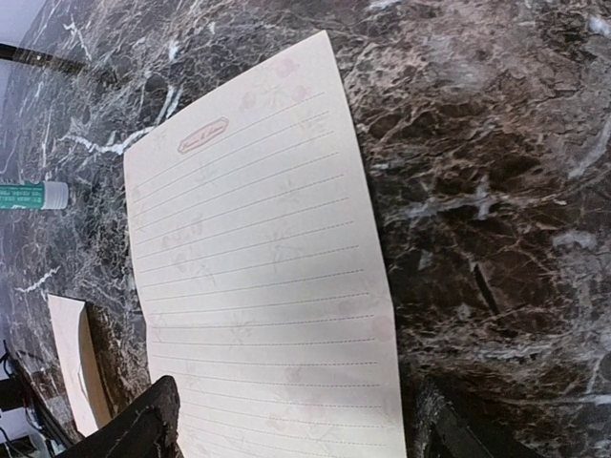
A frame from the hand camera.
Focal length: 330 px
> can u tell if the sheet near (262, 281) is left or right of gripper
left
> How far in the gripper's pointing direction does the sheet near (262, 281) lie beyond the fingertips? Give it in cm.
about 4.2 cm
